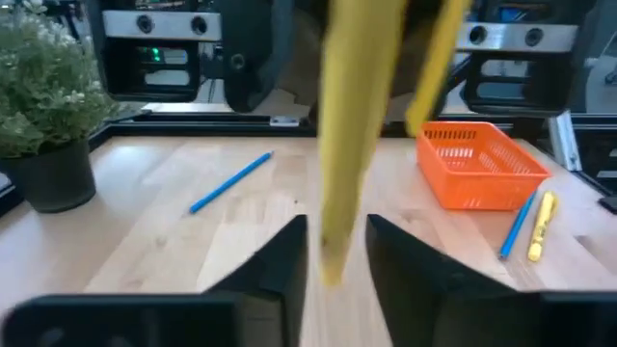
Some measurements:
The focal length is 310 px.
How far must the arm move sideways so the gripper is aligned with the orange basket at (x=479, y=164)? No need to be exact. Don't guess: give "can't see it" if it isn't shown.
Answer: Right: 9 inches
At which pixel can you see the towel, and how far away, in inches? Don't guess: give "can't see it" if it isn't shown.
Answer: can't see it
